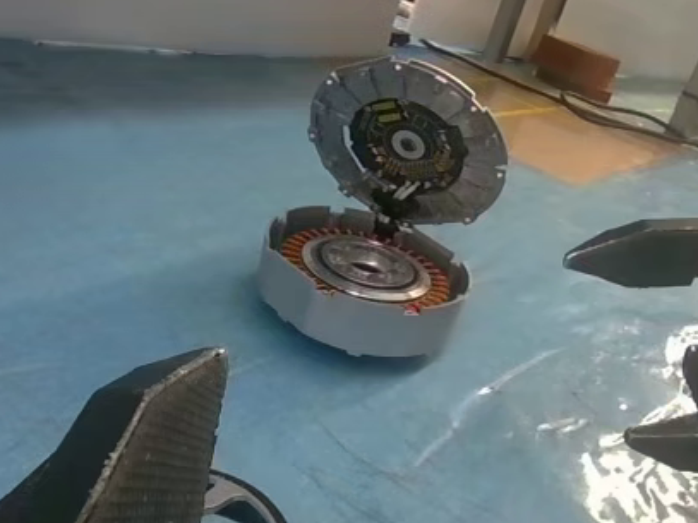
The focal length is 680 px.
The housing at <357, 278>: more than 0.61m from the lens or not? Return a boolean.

false

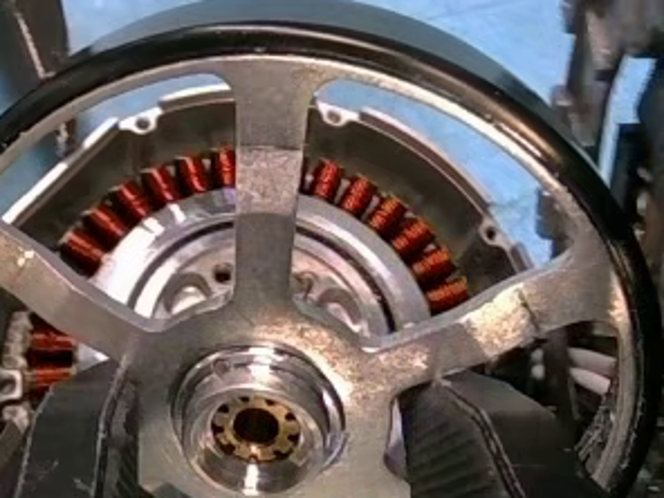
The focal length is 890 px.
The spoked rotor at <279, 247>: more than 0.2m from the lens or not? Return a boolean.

false

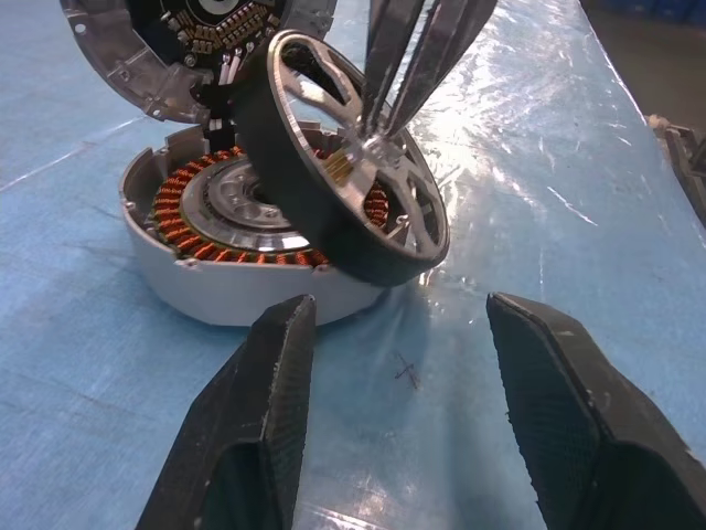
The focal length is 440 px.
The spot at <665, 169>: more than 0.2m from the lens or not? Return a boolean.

true

